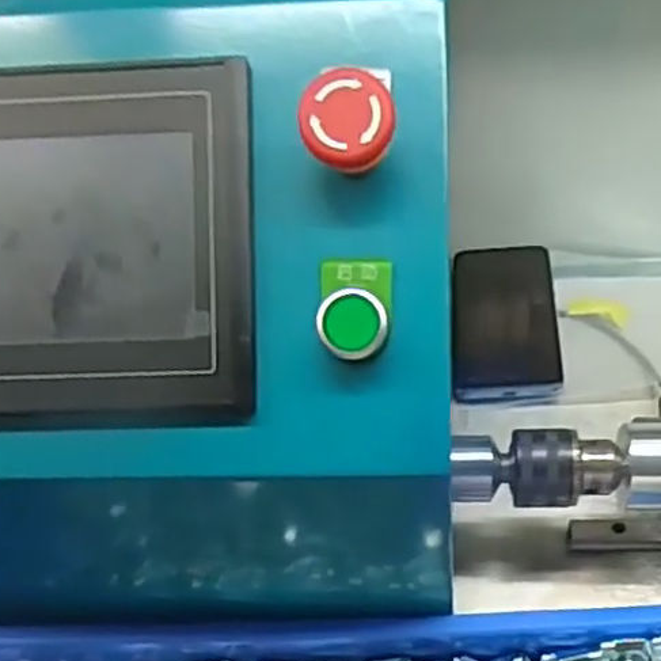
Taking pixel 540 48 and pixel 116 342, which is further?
pixel 540 48

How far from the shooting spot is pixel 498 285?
0.63 m

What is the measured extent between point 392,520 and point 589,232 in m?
0.31

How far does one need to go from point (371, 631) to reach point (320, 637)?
0.03 metres

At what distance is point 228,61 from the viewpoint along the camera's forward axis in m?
0.40

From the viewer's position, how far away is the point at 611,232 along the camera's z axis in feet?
2.23

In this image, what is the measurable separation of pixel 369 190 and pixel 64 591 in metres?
0.31

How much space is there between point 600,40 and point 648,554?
15.20 inches

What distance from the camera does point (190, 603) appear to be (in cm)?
48.6

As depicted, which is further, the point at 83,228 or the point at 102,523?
the point at 102,523

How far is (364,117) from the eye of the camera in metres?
0.36

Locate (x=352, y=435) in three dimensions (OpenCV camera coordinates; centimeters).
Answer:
(1.0, 4.6, 36.8)

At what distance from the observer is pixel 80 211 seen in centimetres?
39.6

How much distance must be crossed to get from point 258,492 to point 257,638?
0.10 m

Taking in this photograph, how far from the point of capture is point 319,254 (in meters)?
0.38

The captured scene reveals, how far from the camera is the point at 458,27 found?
64.5 centimetres

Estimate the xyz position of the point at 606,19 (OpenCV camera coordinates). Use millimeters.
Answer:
(200, -217, 657)

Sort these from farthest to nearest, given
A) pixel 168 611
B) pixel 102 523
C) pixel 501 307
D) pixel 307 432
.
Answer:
pixel 501 307
pixel 102 523
pixel 168 611
pixel 307 432

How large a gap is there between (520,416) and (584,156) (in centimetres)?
23.6

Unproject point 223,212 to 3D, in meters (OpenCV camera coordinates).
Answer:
(-0.044, -0.047, 0.387)

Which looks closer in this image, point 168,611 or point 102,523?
point 168,611

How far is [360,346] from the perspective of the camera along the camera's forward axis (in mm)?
355

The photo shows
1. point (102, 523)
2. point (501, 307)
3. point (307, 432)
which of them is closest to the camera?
point (307, 432)
